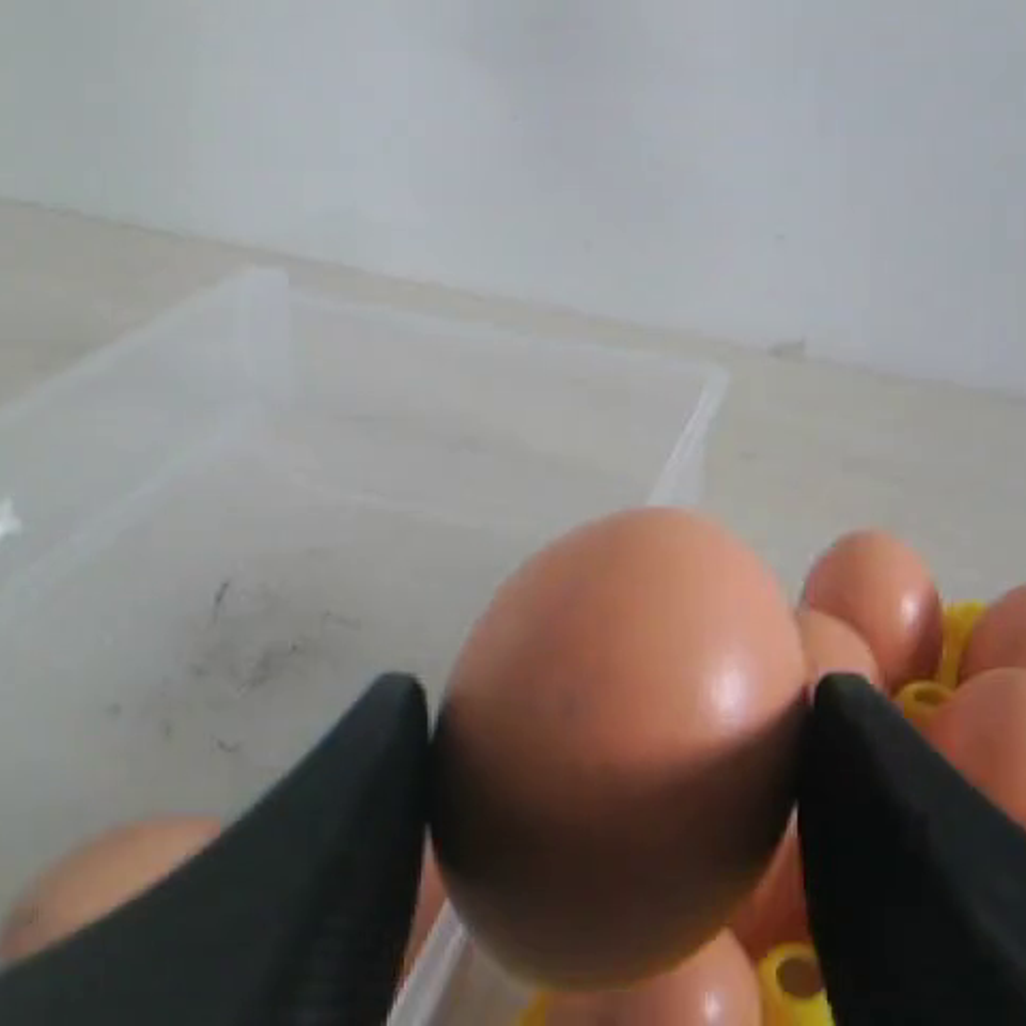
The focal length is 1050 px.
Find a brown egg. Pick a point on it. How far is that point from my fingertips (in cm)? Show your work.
Where the fingertips would meet: at (621, 748), depth ≈ 12.0 cm
Brown egg: at (618, 732), depth ≈ 9.9 cm
Ahead = object depth − fingertip depth = 9.9 − 12.0 = -2.1 cm
Right of the fingertips ≈ 0.0 cm
Down from the fingertips ≈ -0.7 cm
Straight-line distance = √(ahead² + right² + down²) = √((-2.1)² + 0.0² + (-0.7)²) = 2.2 cm
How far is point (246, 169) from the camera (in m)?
0.701
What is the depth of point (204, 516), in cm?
45.3
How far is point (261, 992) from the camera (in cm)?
6.5
